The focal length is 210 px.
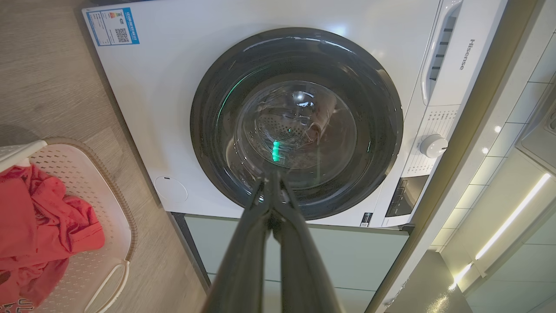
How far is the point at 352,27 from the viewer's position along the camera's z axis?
0.371m

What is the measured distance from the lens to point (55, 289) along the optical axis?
36.2 cm

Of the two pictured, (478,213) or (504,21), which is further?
(478,213)

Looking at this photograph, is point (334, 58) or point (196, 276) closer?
point (334, 58)

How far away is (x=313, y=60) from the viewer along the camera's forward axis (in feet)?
1.302

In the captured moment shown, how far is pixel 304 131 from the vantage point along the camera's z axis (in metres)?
0.522

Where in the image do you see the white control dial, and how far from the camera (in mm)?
[432,145], 491 mm

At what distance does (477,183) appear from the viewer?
1.152 meters

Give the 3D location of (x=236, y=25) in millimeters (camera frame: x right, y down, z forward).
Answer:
(-76, -237, 397)

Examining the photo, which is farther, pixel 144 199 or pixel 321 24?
pixel 144 199

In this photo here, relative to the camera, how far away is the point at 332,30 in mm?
378

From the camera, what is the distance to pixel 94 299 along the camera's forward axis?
1.196ft

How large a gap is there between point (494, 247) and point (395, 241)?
0.898 meters

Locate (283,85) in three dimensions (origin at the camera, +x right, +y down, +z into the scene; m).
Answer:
(0.014, -0.139, 0.456)

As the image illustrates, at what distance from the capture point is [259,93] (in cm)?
47.0

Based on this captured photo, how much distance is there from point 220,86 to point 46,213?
381 mm

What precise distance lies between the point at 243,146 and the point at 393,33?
15.62 inches

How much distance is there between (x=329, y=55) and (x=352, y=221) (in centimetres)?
49.8
